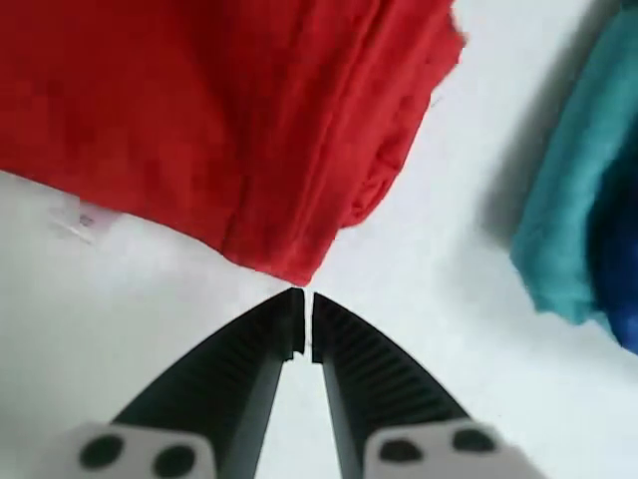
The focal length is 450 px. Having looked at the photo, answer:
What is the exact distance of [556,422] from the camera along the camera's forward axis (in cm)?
18.5

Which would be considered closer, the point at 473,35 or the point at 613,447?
the point at 473,35

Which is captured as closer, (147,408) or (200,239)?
(147,408)

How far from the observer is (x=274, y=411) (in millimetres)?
179

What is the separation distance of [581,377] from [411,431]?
0.135 metres

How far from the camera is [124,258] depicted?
160mm

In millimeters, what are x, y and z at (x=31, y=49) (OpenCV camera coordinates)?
(-86, -55, 129)

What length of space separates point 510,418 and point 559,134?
0.114 metres

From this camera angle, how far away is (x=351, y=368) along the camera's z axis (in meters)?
0.099

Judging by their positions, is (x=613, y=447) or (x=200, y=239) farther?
(x=613, y=447)

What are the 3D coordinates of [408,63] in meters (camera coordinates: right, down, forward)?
(0.021, -0.046, 0.118)

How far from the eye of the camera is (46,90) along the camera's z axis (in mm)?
131

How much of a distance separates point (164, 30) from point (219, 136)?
0.108ft

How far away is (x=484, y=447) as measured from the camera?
0.242 feet

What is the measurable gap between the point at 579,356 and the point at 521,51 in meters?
0.116

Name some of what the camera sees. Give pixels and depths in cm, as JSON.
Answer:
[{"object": "teal shirt", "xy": [563, 221], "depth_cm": 13.4}, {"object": "red shirt", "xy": [199, 120], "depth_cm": 13.6}]

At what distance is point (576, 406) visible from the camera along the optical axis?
7.20 inches

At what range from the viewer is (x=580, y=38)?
0.462ft
